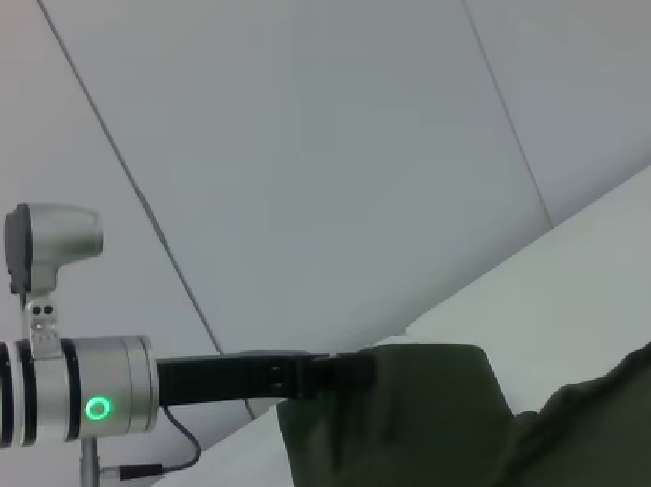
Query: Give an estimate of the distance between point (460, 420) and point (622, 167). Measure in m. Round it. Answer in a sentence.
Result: The estimated distance from point (622, 167) to point (460, 420) is 0.57 m.
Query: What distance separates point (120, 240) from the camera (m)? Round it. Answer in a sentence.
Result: Point (120, 240) has a depth from the camera of 0.82 m.
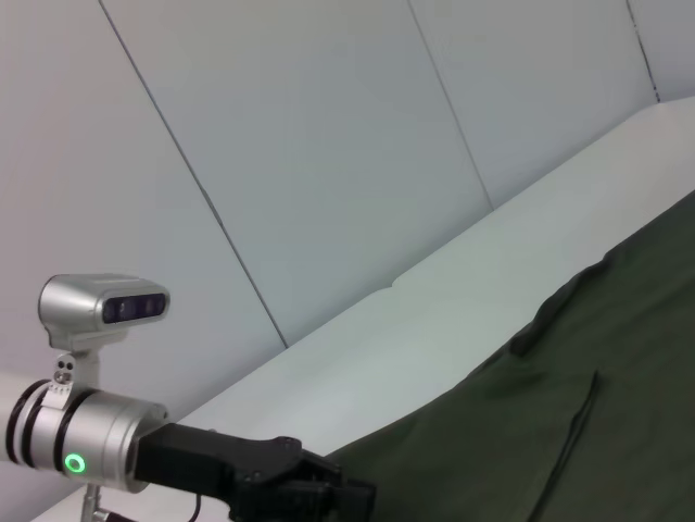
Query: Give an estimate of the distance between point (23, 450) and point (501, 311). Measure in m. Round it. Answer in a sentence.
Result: The estimated distance from point (501, 311) to point (23, 450) is 0.44 m.
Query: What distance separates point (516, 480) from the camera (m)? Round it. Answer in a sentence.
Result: Point (516, 480) has a depth from the camera of 0.42 m.
